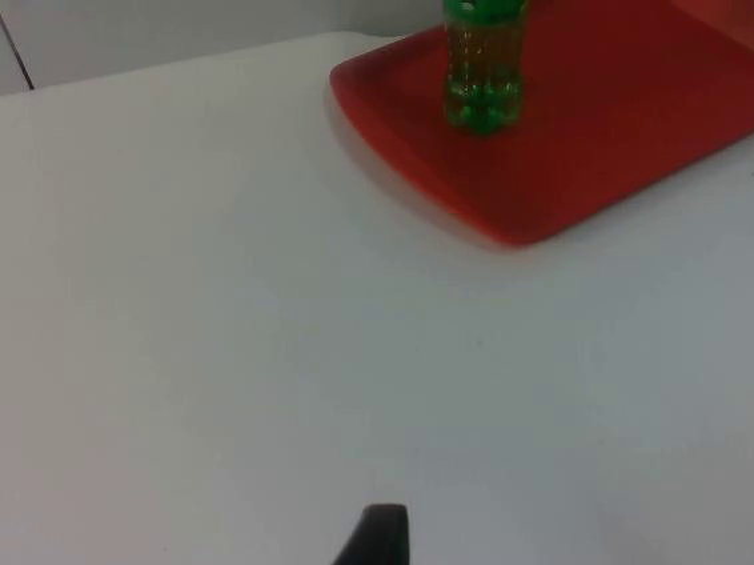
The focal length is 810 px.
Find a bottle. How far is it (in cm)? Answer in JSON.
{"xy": [484, 27], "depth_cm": 56.3}
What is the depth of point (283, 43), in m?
0.732
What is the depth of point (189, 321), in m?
0.524
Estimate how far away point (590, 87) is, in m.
0.678
